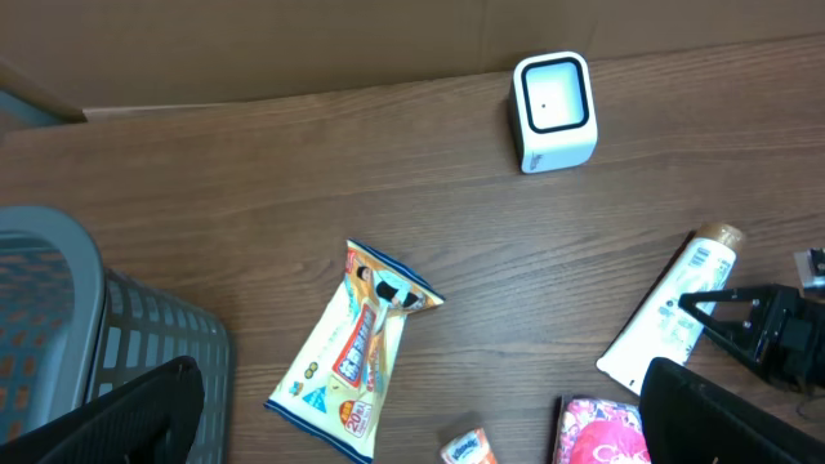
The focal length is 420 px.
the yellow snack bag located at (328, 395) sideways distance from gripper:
Left 0.09m.
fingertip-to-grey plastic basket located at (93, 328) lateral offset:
Left 0.19m.
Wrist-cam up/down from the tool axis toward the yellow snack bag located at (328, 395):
Down.
